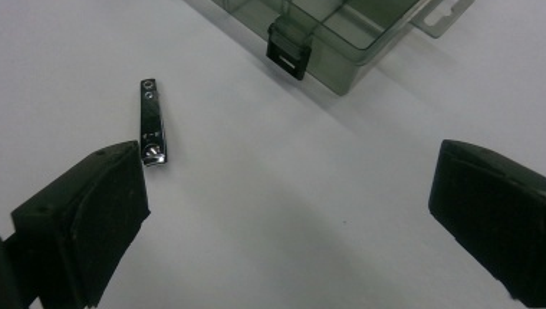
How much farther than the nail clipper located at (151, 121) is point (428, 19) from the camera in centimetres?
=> 5 centimeters
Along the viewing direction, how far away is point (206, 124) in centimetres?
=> 17 centimeters
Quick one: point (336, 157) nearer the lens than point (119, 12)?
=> yes
